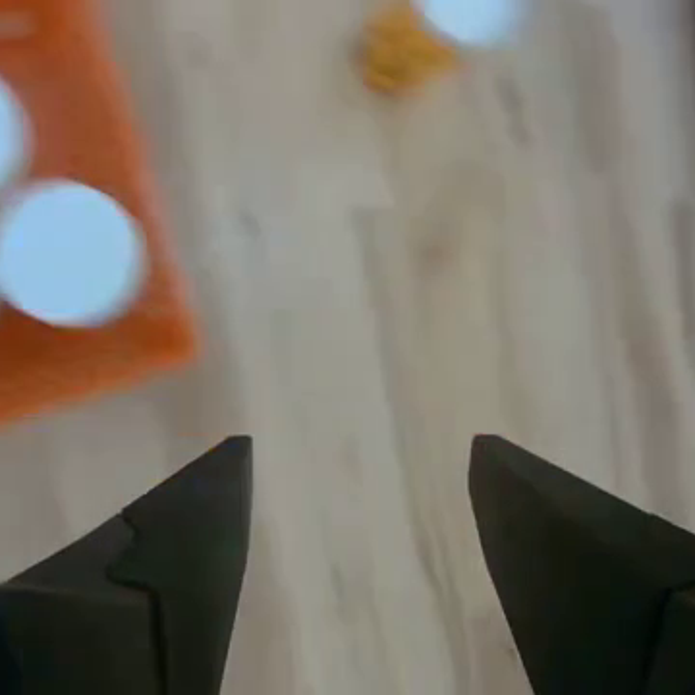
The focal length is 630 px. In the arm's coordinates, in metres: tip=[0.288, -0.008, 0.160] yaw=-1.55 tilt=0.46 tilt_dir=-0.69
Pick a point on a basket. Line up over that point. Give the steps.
Basket: pixel (72, 367)
Going straight down, the gripper lands at: (205, 386)
Offset right in the image ~ -0.053 m
Offset up in the image ~ 0.011 m
Image right, in the arm's axes = (cos(yaw), sin(yaw)) = (cos(-1.55), sin(-1.55)) = (0.021, -1.000)
Image up, in the arm's axes = (-sin(yaw), cos(yaw)) = (1.000, 0.021)
Move = offset right * image right + offset up * image up = -0.053 * (0.021, -1.000) + 0.011 * (1.000, 0.021) = (0.010, 0.053) m
New position = tip + move = (0.288, -0.008) + (0.010, 0.053) = (0.298, 0.045) m
Length of the move = sqrt(0.010**2 + 0.053**2) = 0.054 m
Lined up already (within 0.02 m)? 0.054 >= 0.02, so no
